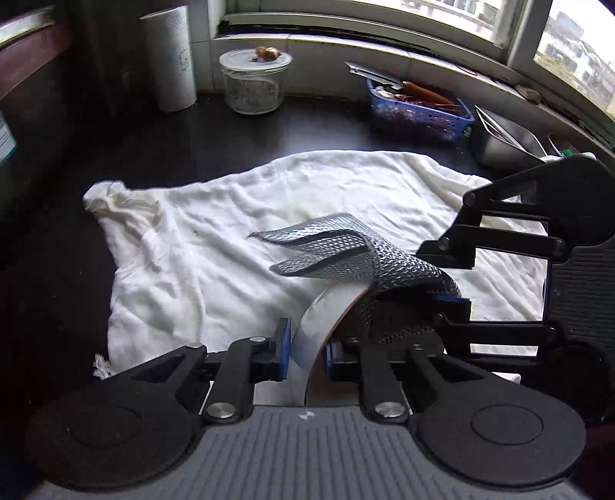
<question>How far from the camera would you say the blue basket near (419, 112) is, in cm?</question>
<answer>35.0</answer>
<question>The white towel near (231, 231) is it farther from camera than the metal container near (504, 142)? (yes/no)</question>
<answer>No</answer>
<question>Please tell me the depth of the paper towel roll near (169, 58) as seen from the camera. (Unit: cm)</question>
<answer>32.6</answer>
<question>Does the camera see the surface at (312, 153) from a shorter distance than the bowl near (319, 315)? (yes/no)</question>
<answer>No</answer>
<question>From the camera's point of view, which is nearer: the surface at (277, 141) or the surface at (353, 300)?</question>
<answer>surface at (353, 300)</answer>
